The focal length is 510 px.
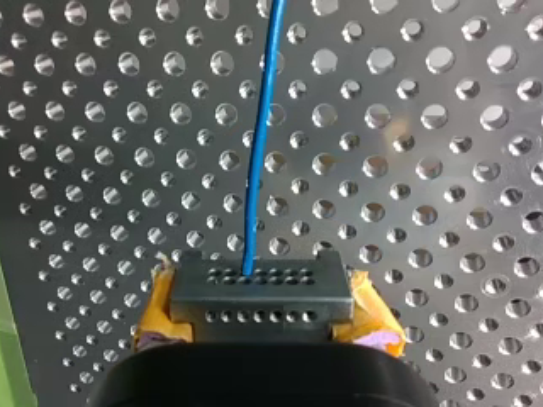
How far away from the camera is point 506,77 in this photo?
18.1 cm

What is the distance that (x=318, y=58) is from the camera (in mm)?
192

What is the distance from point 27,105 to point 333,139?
0.138 metres

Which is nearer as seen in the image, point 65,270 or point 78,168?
point 78,168

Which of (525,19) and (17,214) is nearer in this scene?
(525,19)

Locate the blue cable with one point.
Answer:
(255, 170)

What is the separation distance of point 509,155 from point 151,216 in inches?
6.01

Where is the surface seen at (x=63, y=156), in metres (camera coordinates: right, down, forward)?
(-0.097, -0.022, 0.236)

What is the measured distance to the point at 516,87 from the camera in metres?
0.182

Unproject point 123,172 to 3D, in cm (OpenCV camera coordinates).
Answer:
(-6.8, -1.4, 23.2)

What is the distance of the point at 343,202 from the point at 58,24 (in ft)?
0.453

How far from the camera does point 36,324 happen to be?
28.9cm

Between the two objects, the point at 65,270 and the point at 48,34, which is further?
the point at 65,270

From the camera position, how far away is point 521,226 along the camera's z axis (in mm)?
201

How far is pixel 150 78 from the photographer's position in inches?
8.27

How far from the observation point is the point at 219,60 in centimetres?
20.0

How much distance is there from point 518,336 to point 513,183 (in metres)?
0.071

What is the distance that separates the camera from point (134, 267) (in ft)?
0.834
